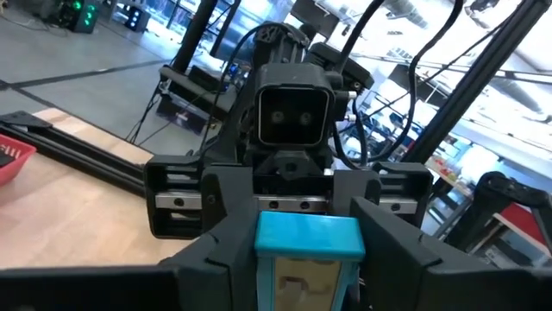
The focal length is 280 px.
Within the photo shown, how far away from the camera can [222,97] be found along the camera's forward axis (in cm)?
97.7

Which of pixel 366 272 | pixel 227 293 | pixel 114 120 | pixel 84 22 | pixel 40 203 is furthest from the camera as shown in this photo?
pixel 84 22

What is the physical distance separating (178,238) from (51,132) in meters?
0.54

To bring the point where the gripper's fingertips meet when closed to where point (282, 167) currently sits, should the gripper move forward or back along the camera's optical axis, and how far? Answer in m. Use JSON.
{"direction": "forward", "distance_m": 0.075}

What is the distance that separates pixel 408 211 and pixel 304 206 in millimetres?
71

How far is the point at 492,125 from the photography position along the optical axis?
168.72 inches

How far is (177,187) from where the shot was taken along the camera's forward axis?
18.5 cm

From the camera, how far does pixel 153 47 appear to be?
497.6cm

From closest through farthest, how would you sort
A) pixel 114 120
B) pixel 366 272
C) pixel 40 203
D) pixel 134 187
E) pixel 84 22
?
pixel 366 272, pixel 40 203, pixel 134 187, pixel 114 120, pixel 84 22

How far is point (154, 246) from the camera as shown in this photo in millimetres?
475

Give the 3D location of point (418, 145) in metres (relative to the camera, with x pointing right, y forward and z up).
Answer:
(0.276, 0.547, 0.025)

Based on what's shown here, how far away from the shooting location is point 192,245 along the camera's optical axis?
6.8 cm

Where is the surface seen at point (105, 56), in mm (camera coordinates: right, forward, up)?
(-2395, 3834, 1409)

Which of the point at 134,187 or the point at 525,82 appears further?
the point at 525,82

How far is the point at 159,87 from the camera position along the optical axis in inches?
39.97

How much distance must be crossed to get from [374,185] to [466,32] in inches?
184.05

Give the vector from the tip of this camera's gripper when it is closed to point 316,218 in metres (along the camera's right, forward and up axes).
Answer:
(0.003, -0.015, -0.001)

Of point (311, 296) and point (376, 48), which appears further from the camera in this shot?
point (376, 48)

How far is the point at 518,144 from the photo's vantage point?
4031mm

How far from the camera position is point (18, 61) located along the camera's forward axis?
2.51 meters

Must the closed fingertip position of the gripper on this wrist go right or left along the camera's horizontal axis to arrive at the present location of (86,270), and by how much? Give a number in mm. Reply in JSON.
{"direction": "left", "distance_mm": 35}

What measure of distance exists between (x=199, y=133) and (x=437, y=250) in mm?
3330

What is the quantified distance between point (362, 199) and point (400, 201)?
9.9 cm

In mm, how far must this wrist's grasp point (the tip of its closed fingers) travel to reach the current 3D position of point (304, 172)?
78

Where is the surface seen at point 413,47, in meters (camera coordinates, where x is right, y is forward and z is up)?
(2.097, 4.301, 1.725)

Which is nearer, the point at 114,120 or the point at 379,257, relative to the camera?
the point at 379,257

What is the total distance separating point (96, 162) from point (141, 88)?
11.294 ft
